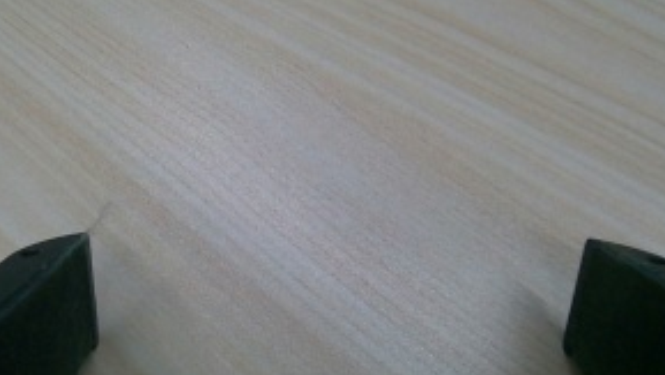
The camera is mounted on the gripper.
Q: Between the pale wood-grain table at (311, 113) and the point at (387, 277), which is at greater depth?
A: The pale wood-grain table at (311, 113) is further away.
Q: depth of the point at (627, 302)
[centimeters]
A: About 7.7 cm from the camera.
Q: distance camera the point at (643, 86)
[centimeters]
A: That's 13.9 cm.
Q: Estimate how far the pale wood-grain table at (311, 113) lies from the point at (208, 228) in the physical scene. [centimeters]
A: I'd say 3.9 cm.
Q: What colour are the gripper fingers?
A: The gripper fingers are black or very dark.
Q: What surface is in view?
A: It is a flat surface with a streaked wood-grain pattern.
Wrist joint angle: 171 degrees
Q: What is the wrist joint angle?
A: 171 degrees
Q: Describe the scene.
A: The camera looks down at a pale wood-grain surface with nothing sitting on it. Two dark gripper fingers show at the lower left and lower right corners, spread apart.
